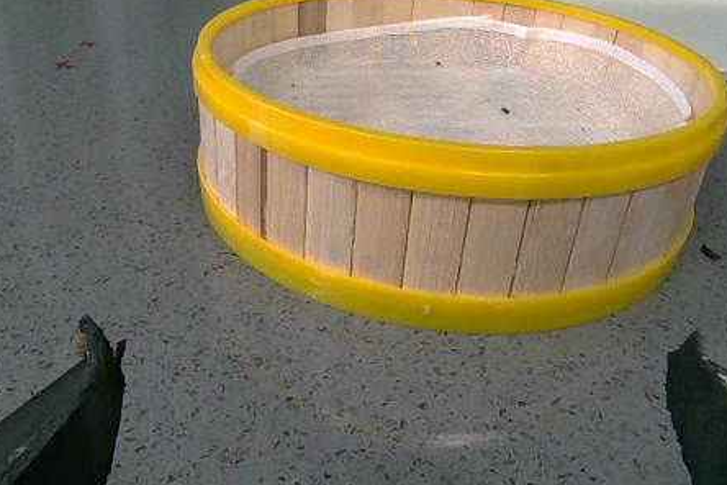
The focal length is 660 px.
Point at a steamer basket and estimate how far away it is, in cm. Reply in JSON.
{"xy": [413, 231], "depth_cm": 20.6}
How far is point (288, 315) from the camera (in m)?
0.23
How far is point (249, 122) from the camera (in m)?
0.22
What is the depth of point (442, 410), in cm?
19.4
